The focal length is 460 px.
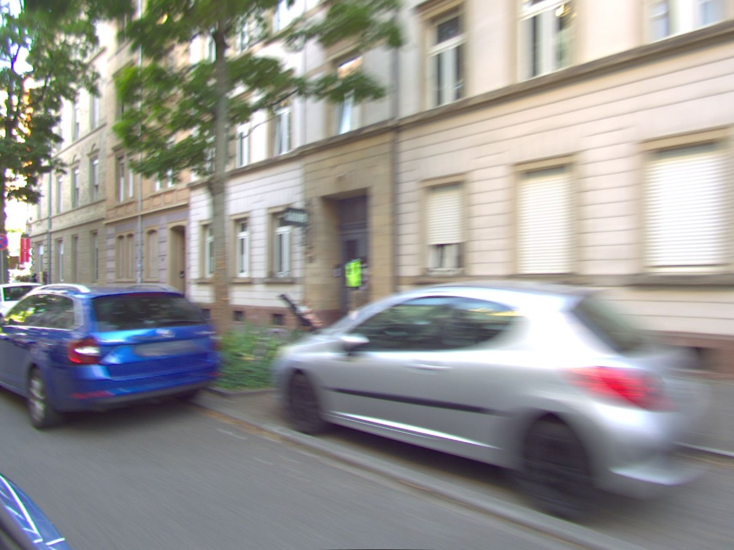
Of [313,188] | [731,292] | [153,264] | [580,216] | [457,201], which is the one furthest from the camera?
[153,264]

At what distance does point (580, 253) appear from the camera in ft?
24.0

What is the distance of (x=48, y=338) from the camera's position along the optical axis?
4748 millimetres

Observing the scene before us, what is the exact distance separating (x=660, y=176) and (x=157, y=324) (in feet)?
23.4

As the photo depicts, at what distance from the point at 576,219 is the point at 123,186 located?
19825 millimetres

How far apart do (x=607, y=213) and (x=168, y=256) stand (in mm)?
15579

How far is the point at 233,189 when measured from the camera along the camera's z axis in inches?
574

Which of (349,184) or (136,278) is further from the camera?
(136,278)

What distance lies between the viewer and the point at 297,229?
12.1 m

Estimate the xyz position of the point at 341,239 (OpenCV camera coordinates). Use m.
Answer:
(-0.64, -0.92, 11.97)

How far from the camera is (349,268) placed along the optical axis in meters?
12.0

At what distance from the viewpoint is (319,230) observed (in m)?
11.6

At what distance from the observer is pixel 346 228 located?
1171cm

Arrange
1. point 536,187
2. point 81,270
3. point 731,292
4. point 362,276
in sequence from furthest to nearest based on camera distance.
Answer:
1. point 81,270
2. point 362,276
3. point 536,187
4. point 731,292

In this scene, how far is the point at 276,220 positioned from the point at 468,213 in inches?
256

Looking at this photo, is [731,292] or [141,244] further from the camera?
[141,244]

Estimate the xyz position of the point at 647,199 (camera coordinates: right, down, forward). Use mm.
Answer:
(4185, -1104, 6702)

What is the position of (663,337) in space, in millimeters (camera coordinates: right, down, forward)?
(2087, 429, 3157)

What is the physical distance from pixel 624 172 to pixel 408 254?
14.1 ft

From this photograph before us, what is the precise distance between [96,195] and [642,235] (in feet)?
82.9

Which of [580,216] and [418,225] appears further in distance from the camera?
[418,225]

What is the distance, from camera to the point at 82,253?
80.0 ft

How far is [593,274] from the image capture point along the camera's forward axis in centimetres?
721
